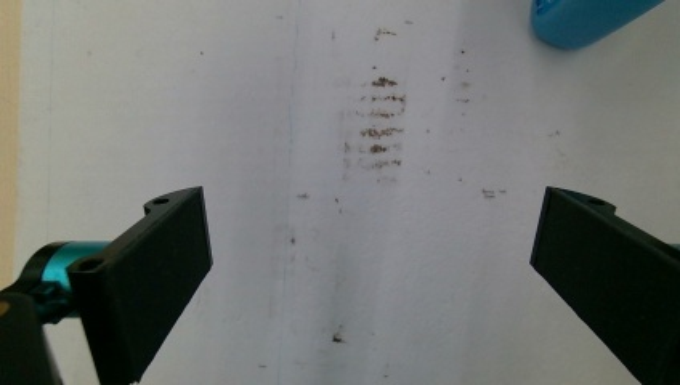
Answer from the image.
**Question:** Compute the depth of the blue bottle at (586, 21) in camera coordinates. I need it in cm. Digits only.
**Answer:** 18.7

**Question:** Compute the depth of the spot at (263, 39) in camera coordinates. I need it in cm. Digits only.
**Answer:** 23.9

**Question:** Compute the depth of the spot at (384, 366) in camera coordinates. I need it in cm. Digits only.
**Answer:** 24.1

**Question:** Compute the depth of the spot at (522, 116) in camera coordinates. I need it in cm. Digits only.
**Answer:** 22.9

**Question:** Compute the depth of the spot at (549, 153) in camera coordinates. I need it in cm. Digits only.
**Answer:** 22.9

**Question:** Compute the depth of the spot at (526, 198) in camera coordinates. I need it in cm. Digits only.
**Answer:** 23.1

